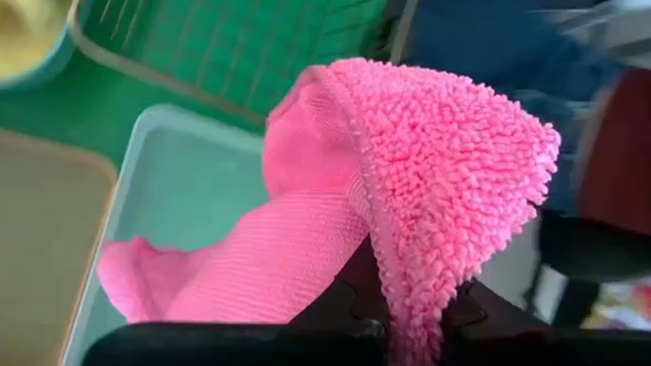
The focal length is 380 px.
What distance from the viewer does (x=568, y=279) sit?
1.968 feet

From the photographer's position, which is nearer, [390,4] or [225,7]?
[225,7]

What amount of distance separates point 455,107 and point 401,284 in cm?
4.5

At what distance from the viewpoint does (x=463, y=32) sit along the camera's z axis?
61.2cm

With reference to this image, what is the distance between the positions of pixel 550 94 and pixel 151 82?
1.907 ft

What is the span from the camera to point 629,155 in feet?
1.706

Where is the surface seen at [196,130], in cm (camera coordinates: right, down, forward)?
(-11.4, -4.7, 34.4)

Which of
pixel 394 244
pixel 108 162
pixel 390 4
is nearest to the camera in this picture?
pixel 394 244

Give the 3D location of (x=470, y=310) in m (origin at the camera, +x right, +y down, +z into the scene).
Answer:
(0.024, 0.021, 0.060)

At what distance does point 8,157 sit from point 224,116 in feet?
0.568

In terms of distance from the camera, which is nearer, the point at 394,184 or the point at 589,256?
the point at 394,184

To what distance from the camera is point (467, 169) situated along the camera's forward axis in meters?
0.080

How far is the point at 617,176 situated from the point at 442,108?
59.9 centimetres

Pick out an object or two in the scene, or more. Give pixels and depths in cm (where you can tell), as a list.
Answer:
- pink towel (412, 302): 7.0 cm
- clear bin (168, 178)
- tan tray (27, 237): 32.1 cm

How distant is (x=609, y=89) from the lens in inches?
21.90

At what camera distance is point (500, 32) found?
0.621 m

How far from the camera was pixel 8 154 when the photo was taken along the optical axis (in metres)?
0.313

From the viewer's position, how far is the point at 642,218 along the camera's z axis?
50.9 cm
